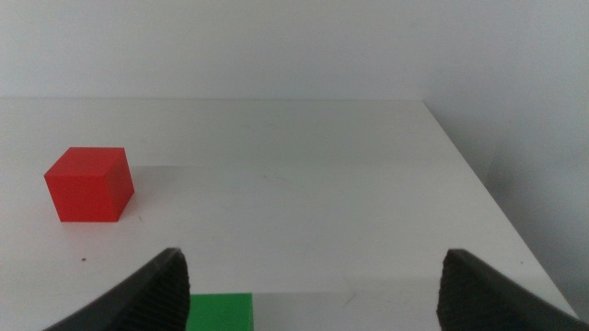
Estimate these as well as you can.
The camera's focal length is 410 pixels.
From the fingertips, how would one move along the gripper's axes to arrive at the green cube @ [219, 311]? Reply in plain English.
Looks like 4.7 centimeters left, 8.2 centimeters down and 8.7 centimeters forward.
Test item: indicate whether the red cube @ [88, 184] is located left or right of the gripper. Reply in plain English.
Left, as far as I can tell.
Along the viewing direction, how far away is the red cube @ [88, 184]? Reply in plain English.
Estimated at 36.0 centimeters.
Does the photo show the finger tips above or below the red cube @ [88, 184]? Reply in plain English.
The finger tips appear below the red cube @ [88, 184] in the photo.
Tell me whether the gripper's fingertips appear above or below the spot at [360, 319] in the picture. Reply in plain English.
The gripper's fingertips appear above the spot at [360, 319] in the picture.
